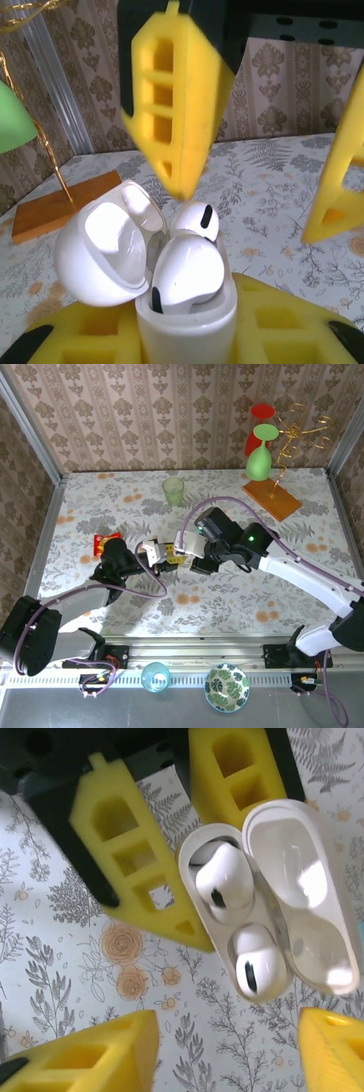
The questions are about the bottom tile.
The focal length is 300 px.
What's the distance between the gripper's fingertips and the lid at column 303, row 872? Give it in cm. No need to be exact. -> 5 cm
